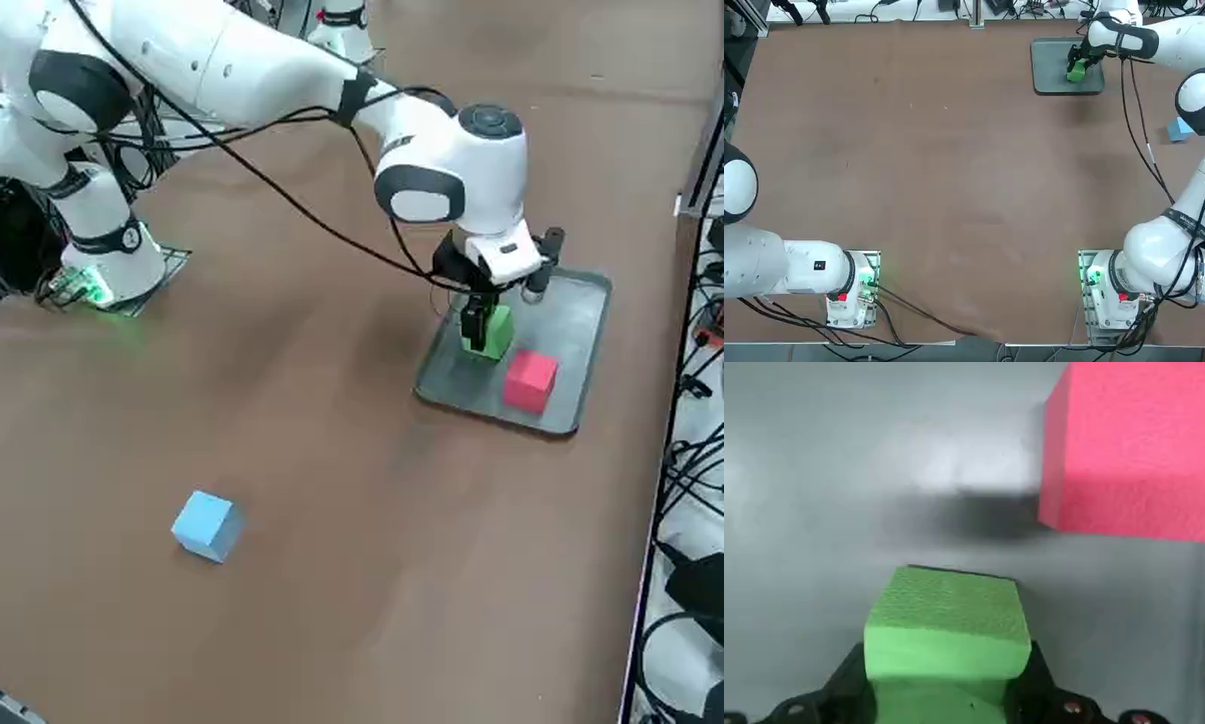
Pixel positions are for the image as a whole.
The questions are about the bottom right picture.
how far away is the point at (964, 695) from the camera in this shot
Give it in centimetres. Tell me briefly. In camera coordinates, the point at (964, 695) has a depth of 12.0 centimetres.
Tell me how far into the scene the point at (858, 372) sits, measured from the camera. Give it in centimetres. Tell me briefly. The point at (858, 372) appears at a camera distance of 18.3 centimetres.
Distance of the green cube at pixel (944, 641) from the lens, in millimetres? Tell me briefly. The green cube at pixel (944, 641) lies at roughly 114 millimetres from the camera.
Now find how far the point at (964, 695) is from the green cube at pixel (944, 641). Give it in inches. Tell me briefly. Between the green cube at pixel (944, 641) and the point at (964, 695), the distance is 0.9 inches.
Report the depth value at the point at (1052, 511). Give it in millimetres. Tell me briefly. The range from the camera to the point at (1052, 511) is 141 millimetres.
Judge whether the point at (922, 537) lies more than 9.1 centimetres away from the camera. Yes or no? Yes.
